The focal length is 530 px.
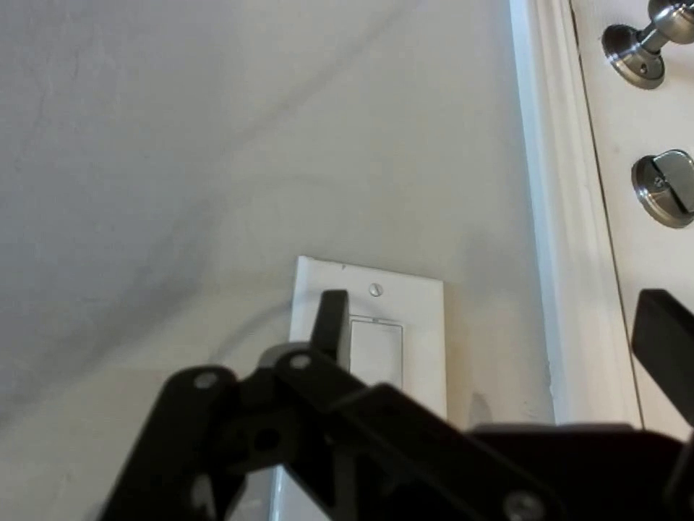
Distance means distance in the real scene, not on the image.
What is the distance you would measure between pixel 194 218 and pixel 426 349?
12.9 cm

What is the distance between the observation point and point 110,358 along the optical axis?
22.7 centimetres

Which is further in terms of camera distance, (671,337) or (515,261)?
(515,261)

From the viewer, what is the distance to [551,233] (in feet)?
1.024

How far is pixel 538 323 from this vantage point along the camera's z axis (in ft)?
0.971

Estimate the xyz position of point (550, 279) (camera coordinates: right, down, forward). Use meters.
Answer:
(0.120, 0.011, 0.302)

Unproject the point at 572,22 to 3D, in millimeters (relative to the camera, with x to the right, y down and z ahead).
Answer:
(180, -191, 410)

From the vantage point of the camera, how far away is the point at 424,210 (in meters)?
0.303

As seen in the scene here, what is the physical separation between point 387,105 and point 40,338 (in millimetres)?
220

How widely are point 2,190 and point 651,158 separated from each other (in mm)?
414

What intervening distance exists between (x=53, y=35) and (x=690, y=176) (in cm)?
41.2

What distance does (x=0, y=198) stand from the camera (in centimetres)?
24.3

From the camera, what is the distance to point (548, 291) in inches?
11.86

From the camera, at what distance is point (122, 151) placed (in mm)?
268

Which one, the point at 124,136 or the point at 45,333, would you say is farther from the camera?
the point at 124,136

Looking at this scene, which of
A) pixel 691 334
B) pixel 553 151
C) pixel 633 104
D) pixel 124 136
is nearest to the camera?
pixel 691 334

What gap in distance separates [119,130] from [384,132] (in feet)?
0.466

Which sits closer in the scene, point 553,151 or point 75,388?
point 75,388

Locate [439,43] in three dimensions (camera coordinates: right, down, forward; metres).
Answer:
(0.065, -0.152, 0.366)

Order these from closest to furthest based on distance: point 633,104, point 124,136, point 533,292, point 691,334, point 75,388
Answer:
1. point 691,334
2. point 75,388
3. point 124,136
4. point 533,292
5. point 633,104

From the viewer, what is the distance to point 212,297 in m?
0.246

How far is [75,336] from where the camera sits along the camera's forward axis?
22.8cm

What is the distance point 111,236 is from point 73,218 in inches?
0.71
